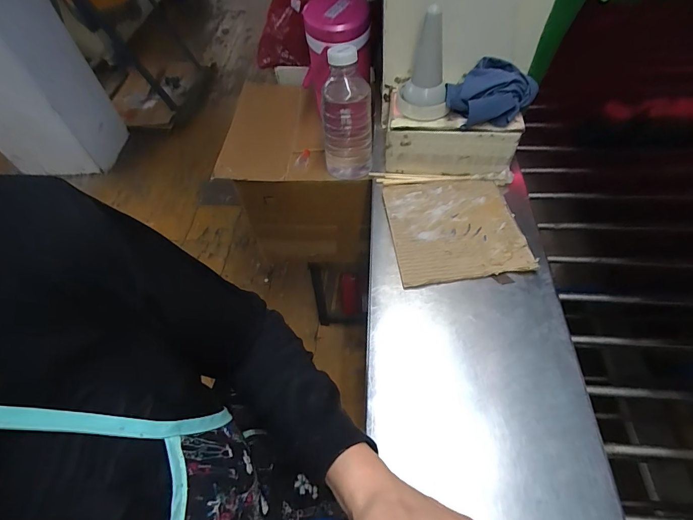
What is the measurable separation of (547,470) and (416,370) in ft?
0.500

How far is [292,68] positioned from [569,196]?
0.700m

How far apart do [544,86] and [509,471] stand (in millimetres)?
664

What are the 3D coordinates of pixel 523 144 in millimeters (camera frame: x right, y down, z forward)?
(325, -211, 689)

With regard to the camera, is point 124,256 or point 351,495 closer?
point 124,256

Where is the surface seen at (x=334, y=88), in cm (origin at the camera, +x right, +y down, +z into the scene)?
(-2.1, -30.0, 65.9)

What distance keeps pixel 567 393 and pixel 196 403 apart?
37.6 centimetres

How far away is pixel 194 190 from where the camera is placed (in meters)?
1.862

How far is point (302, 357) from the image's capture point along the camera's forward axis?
0.343m

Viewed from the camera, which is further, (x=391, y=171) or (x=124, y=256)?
(x=391, y=171)

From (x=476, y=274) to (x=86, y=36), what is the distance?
2483 mm

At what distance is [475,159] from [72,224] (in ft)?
1.754

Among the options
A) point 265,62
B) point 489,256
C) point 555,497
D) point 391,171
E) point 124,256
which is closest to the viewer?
point 124,256

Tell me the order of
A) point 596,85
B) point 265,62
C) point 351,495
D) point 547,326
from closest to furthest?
1. point 351,495
2. point 547,326
3. point 596,85
4. point 265,62

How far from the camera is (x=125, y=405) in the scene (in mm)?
180

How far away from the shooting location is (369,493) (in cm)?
23.4

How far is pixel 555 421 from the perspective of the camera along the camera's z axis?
0.385 metres

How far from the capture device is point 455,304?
473mm

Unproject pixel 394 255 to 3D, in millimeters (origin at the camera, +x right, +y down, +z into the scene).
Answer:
(67, -6, 523)

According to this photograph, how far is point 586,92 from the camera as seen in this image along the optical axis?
720 millimetres

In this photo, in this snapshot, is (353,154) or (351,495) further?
(353,154)

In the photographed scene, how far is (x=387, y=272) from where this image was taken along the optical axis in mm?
509

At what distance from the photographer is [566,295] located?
1.724ft
